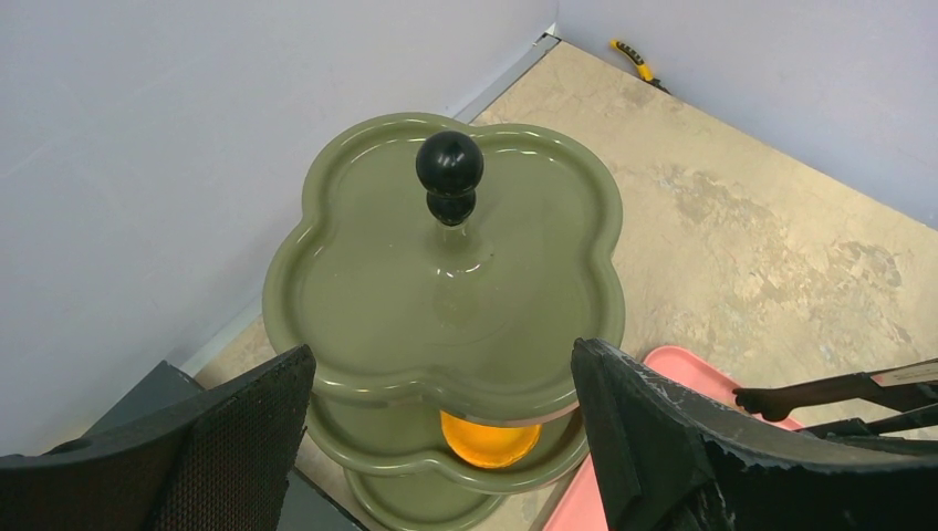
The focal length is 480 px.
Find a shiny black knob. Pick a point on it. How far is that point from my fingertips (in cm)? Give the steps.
Where the fingertips would meet: pixel (451, 350), depth ≈ 14.8 cm
Shiny black knob: pixel (450, 164), depth ≈ 19.8 cm
Ahead = object depth − fingertip depth = 19.8 − 14.8 = 5.0 cm
Right of the fingertips ≈ -0.3 cm
Down from the fingertips ≈ -6.9 cm
Total distance = √(ahead² + right² + down²) = √(5.0² + (-0.3)² + (-6.9)²) = 8.5 cm
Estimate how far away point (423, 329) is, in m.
0.239
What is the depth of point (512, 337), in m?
0.238
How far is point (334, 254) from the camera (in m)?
0.255
